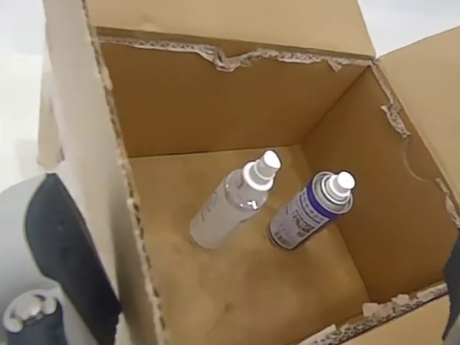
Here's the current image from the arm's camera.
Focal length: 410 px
<question>If the gripper were directly over the dark spray can seen at [309, 210] but should be over the white spray bottle seen at [235, 199], which way should it shift to correct the error, right or left?
A. right
B. left</question>
<answer>B. left</answer>
<question>Would the test x < width / 2 evaluate to true for the dark spray can seen at [309, 210]?
A. yes
B. no</question>
<answer>B. no</answer>
